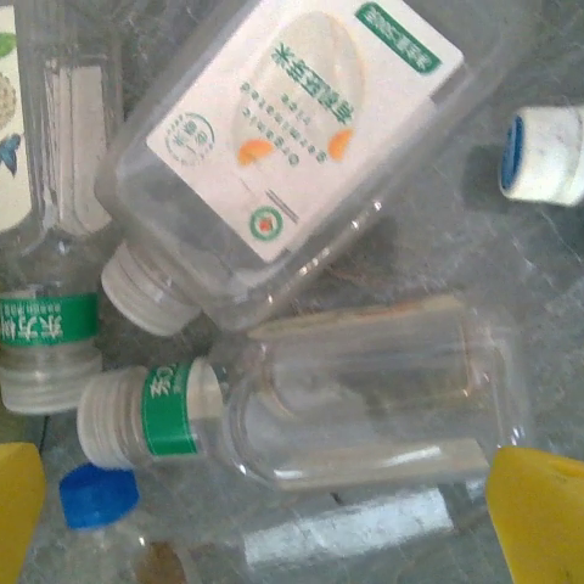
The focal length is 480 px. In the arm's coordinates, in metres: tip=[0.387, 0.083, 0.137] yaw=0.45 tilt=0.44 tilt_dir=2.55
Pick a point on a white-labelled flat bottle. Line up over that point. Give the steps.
White-labelled flat bottle: pixel (296, 146)
Going straight down, the gripper lands at: (313, 374)
Offset right in the image ≈ -0.006 m
Offset up in the image ≈ 0.076 m
Image right, in the arm's axes = (cos(yaw), sin(yaw)) = (cos(0.45), sin(0.45)) = (0.900, 0.435)
Image up, in the arm's axes = (-sin(yaw), cos(yaw)) = (-0.435, 0.900)
Move = offset right · image right + offset up · image up = -0.006 · (0.900, 0.435) + 0.076 · (-0.435, 0.900) = (-0.038, 0.066) m
New position = tip + move = (0.387, 0.083) + (-0.038, 0.066) = (0.349, 0.149) m
Length of the move = √((-0.038)² + 0.066²) = 0.076 m
Lined up to begin with (within 0.02 m)? 0.076 ≥ 0.02, so no
